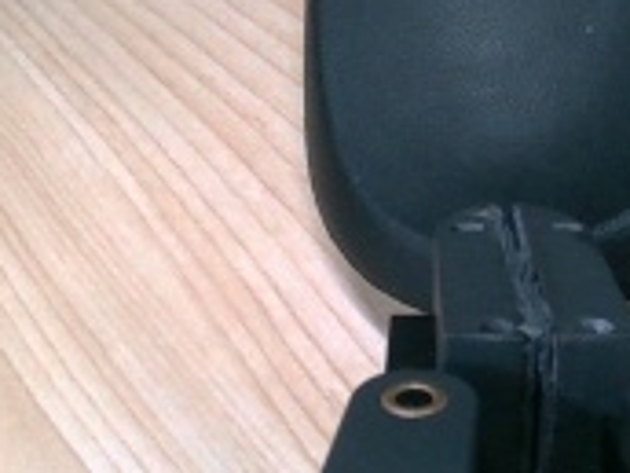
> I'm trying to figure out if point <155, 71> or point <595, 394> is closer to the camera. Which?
point <595, 394>
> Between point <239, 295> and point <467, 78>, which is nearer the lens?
point <467, 78>
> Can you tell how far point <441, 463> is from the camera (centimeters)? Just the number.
6.3
